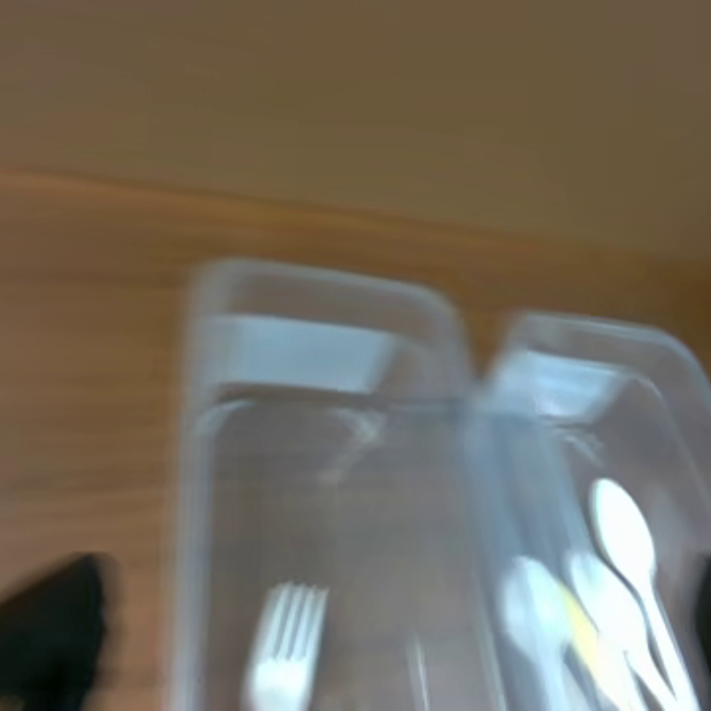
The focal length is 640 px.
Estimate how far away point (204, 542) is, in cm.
32.1
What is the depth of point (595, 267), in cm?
60.3
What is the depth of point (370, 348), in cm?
36.6
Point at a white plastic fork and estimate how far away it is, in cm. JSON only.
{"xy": [289, 631], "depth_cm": 30.9}
